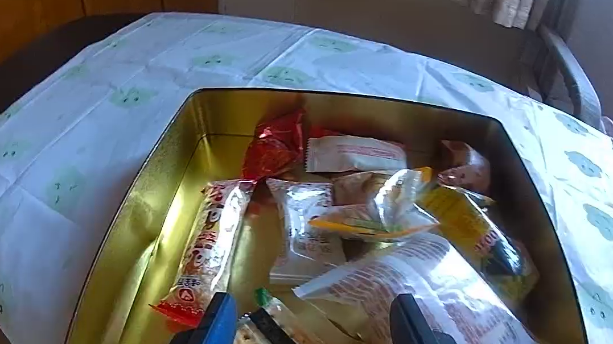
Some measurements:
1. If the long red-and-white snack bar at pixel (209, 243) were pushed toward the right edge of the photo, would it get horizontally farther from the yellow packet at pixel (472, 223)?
no
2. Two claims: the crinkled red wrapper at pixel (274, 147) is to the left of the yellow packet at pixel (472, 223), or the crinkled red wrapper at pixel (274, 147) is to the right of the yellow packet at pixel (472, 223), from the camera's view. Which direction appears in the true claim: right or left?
left
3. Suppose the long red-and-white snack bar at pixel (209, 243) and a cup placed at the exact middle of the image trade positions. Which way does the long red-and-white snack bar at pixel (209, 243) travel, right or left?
right
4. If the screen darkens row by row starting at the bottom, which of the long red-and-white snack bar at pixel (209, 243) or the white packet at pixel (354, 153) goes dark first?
the long red-and-white snack bar
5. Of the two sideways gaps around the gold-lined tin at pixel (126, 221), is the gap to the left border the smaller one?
yes
